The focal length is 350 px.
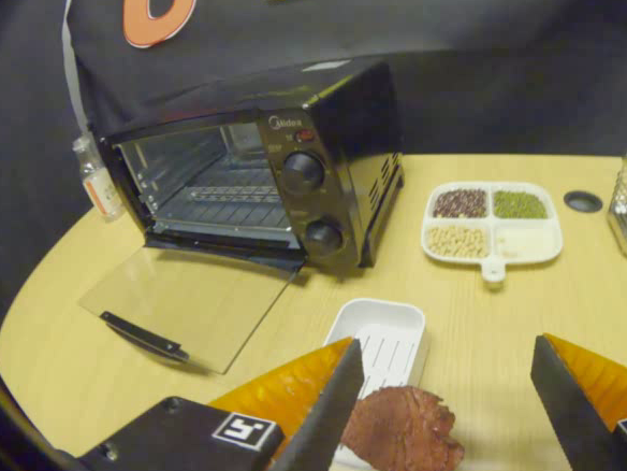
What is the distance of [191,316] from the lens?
38.2 centimetres

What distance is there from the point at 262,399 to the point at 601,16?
0.72 meters

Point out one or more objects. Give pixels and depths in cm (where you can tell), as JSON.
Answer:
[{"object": "small white tray", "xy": [387, 338], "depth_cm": 27.4}, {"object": "black toaster oven", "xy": [258, 176], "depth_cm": 52.7}, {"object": "small bottle", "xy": [99, 182]}, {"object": "black grommet", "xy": [582, 200], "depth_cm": 33.8}]

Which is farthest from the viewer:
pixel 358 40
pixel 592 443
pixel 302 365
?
pixel 358 40

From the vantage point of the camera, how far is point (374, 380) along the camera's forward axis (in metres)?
0.25

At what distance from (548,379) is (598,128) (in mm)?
637

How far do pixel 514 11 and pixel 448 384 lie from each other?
2.080 ft

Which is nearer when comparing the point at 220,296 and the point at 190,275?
the point at 220,296

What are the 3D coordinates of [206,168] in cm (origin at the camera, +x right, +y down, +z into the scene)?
(-19.3, -12.2, 56.9)

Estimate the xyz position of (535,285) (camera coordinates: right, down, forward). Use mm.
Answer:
(206, 60, 278)

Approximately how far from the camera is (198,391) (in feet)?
0.95

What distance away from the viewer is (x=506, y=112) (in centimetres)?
51.7

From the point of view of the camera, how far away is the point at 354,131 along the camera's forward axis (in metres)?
0.32

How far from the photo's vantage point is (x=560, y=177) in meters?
0.39

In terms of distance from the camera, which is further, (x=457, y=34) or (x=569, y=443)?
(x=457, y=34)

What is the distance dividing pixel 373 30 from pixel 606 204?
1.697ft

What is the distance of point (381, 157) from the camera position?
397 mm

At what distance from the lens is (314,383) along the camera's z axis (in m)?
0.12
